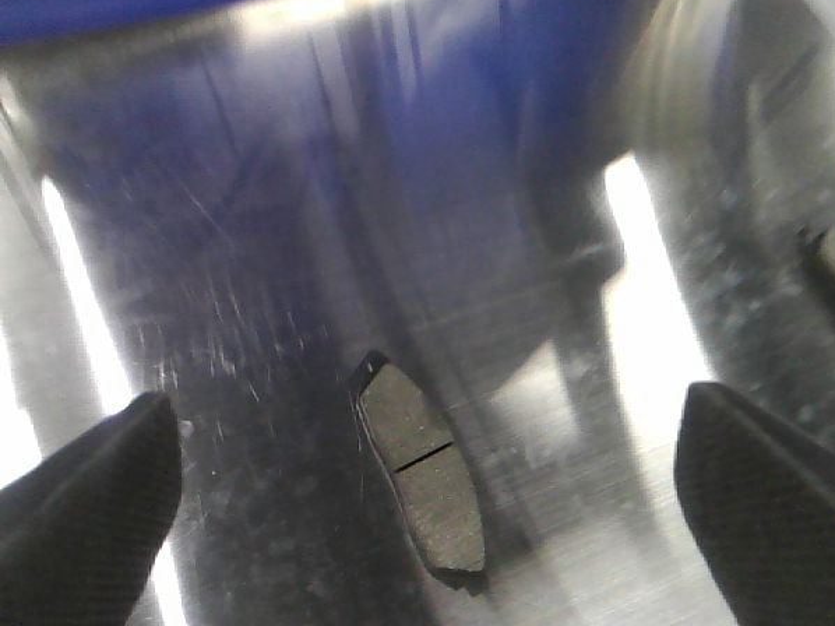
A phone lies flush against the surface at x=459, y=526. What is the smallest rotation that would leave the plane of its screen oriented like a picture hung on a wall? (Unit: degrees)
88
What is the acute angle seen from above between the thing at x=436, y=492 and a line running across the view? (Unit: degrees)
66
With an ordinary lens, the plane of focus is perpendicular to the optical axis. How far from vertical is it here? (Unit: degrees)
65
